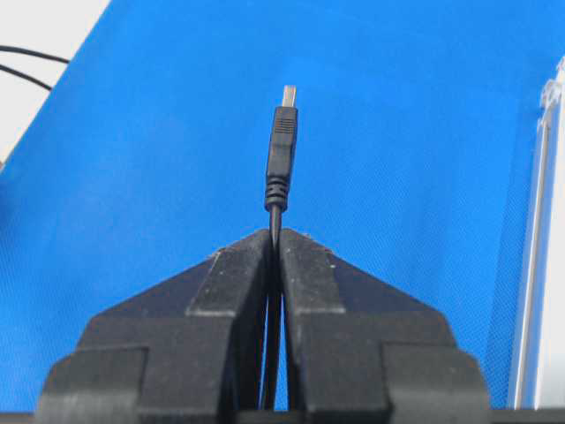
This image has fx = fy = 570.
* **depth order the point at [189, 389] vs the point at [407, 134] - farther:** The point at [407, 134].
* **depth to the point at [16, 327]:** 23.8 centimetres.
* **range to the point at [361, 81]:** 29.5 centimetres.
